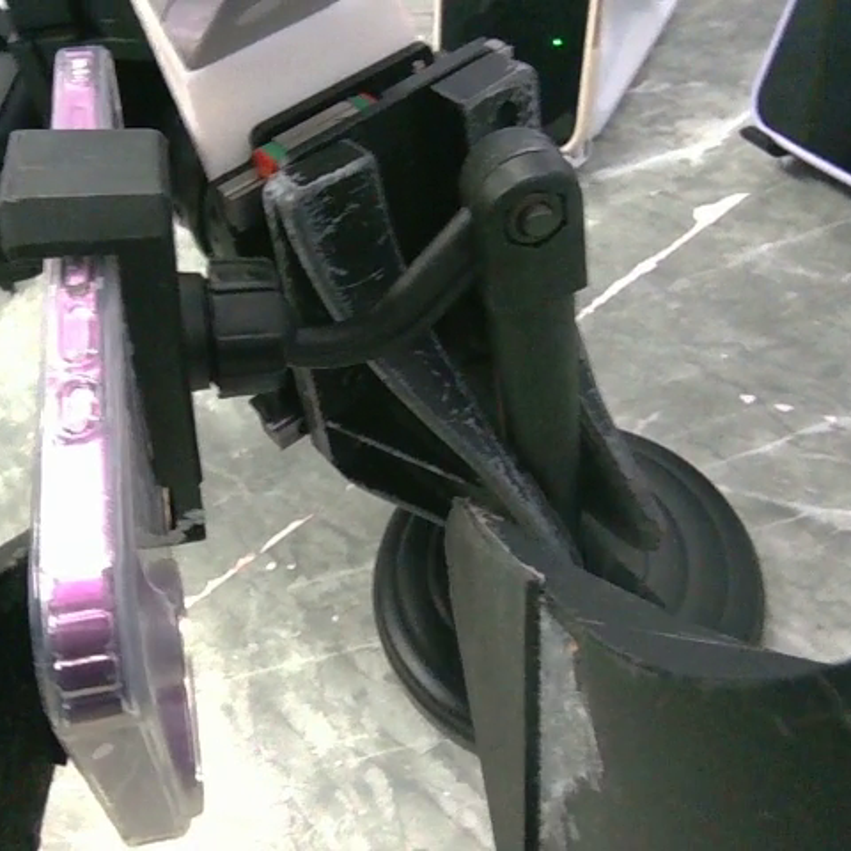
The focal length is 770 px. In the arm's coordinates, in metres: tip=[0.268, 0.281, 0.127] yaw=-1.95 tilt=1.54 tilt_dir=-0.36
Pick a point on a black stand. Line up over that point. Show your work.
Black stand: at (522, 353)
Where the gripper would land: (282, 518)
Offset right in the picture ≈ 0.050 m
Offset up in the picture ≈ 0.029 m
Picture right, in the arm's axes = (cos(yaw), sin(yaw)) = (cos(-1.95), sin(-1.95)) = (-0.370, -0.929)
Picture up, in the arm's axes = (-sin(yaw), cos(yaw)) = (0.929, -0.370)
Move = offset right * picture right + offset up * picture up = 0.050 * (-0.370, -0.929) + 0.029 * (0.929, -0.370) = (0.008, -0.057) m
New position = tip + move = (0.268, 0.281) + (0.008, -0.057) = (0.276, 0.224) m
Distance to move = sqrt(0.008^2 + (-0.057)^2) = 0.058 m
Lined up before moving (within 0.02 m)? 0.058 >= 0.02, so no
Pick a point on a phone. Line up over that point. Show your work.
Phone: at (105, 532)
Where the gripper would land: (282, 518)
Offset right in the picture ≈ 0.006 m (measured parallel to the ground, though from here the point appears left of the landing spot)
Offset up in the picture ≈ -0.035 m
Picture right, in the arm's axes = (cos(yaw), sin(yaw)) = (cos(-1.95), sin(-1.95)) = (-0.370, -0.929)
Picture up, in the arm's axes = (-sin(yaw), cos(yaw)) = (0.929, -0.370)
Move = offset right * picture right + offset up * picture up = 0.006 * (-0.370, -0.929) + (-0.035) * (0.929, -0.370) = (-0.035, 0.007) m
New position = tip + move = (0.268, 0.281) + (-0.035, 0.007) = (0.233, 0.288) m
Distance to move = sqrt((-0.035)^2 + 0.007^2) = 0.036 m
Lined up before moving (within 0.02 m)? 0.036 >= 0.02, so no
